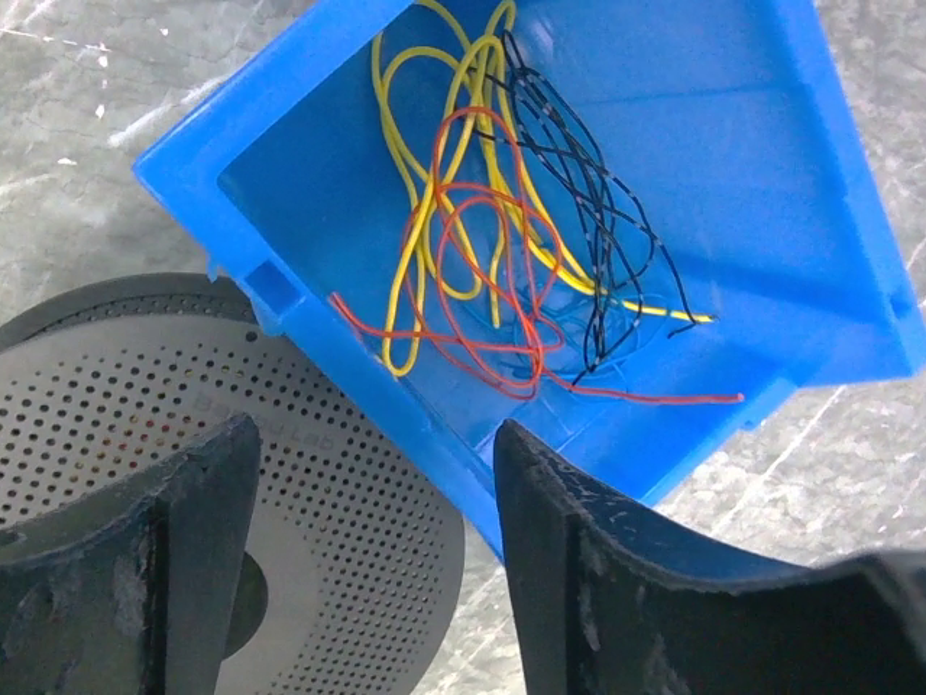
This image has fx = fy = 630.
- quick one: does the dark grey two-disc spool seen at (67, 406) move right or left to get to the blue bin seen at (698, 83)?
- Right.
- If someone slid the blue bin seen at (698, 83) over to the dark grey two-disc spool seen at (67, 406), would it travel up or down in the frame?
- Down.
